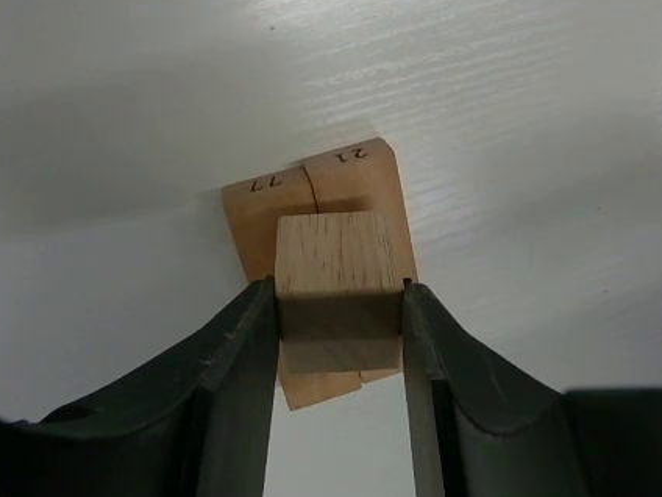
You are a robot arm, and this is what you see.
What distance separates pixel (314, 224) from the camera, in centimetres? Roughly is fine. Don't use digits.
fifteen centimetres
Is the camera closer to pixel (400, 397) than to pixel (21, 291)? True or false?
false
Find out if pixel (553, 153) is farther than 47 centimetres from the camera
True or false?
false
i need the depth for pixel (306, 327)
(in centimetres) Roughly is fine. Don't use digits.
fourteen centimetres
Pixel (245, 413) and pixel (458, 102): which one is nearer to the camera?
pixel (245, 413)
